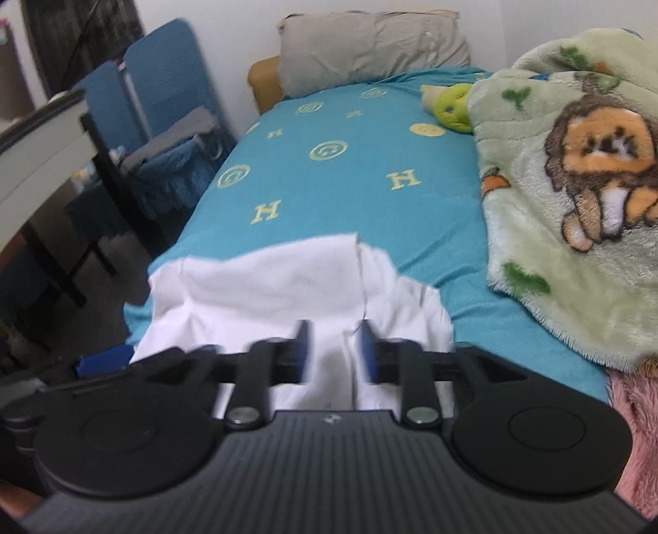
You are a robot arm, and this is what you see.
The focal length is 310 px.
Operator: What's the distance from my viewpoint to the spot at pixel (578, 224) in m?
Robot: It's 0.227 meters away.
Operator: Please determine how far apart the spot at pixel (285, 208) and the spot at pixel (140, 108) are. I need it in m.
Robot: Approximately 1.286 meters.
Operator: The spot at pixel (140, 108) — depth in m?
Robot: About 1.140 meters from the camera.
